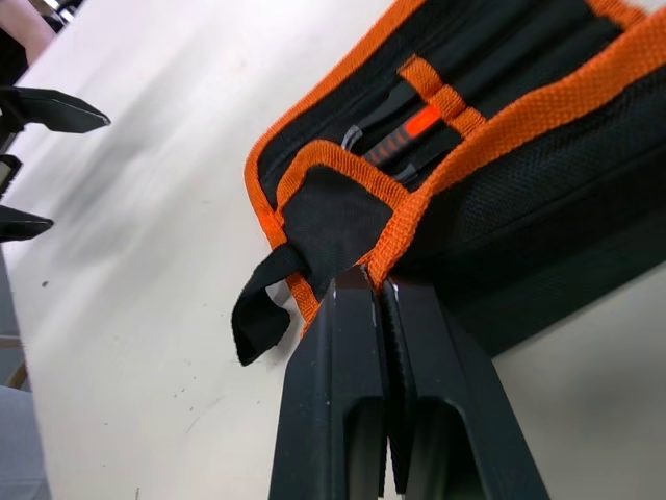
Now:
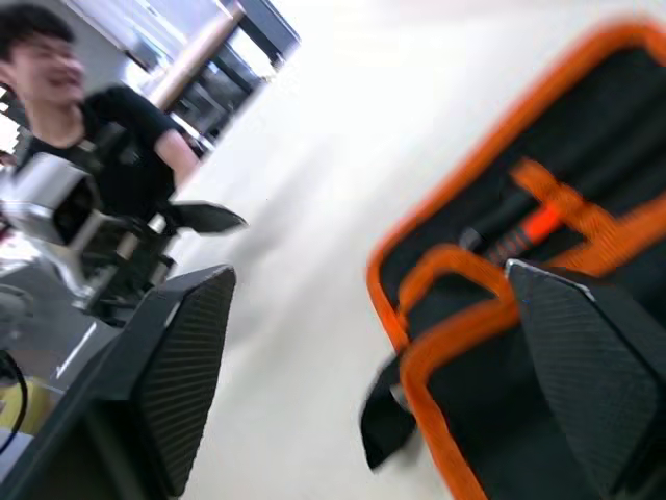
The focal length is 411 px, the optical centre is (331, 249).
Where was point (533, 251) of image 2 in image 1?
[414, 149]
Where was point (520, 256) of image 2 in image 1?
[399, 154]
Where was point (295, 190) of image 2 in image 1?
[167, 82]
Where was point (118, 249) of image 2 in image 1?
out of view
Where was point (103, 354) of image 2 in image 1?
on the gripper
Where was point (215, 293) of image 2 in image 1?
on the gripper
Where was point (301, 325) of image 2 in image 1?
[174, 232]
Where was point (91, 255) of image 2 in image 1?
out of view
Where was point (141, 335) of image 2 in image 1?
on the gripper
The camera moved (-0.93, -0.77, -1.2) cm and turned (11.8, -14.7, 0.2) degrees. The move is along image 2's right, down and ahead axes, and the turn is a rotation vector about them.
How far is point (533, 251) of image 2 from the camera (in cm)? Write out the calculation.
In image 1: (414, 149)
Lens distortion: small
With the camera's turn undone = (414, 149) rotated by (-11.8, 14.7, -0.2) degrees = (528, 231)
Disparity in y = 231 - 251 = -20 px
Pixels from centre = 231 - 249 = -18 px
Depth = (focal length * move down - pixels from centre * move ahead) / disparity = (411 * (-0.77) - (-18) * (-1.2)) / (-20) = (-316.47 - 21.6) / (-20) = -338.07 / (-20) = 16.9 cm
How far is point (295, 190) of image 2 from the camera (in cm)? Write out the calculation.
In image 1: (167, 82)
Lens distortion: small
With the camera's turn undone = (167, 82) rotated by (-11.8, 14.7, -0.2) degrees = (286, 182)
Disparity in x = 286 - 295 = -9 px, too small to triangulate
Depth by eye: about 41.7 cm
